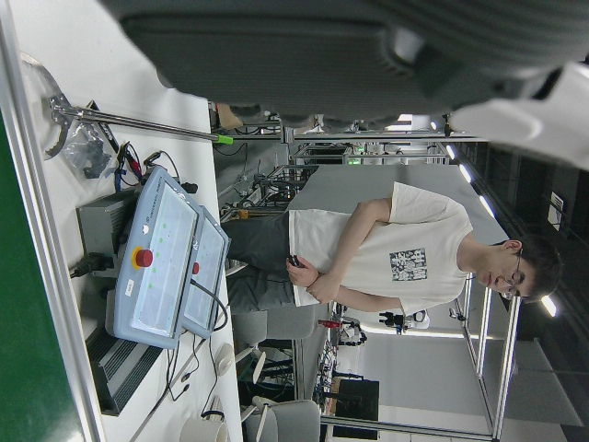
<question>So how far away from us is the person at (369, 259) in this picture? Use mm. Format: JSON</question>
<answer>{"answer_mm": 1382}</answer>
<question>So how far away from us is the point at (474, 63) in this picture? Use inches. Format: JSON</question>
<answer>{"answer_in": 2.9}</answer>
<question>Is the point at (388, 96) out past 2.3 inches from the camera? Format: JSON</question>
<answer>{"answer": true}</answer>
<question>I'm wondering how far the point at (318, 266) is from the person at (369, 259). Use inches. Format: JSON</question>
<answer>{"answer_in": 6.6}</answer>
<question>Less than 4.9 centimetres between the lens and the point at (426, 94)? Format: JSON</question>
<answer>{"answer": false}</answer>
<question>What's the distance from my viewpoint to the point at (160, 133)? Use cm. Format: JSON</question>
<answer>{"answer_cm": 92.1}</answer>
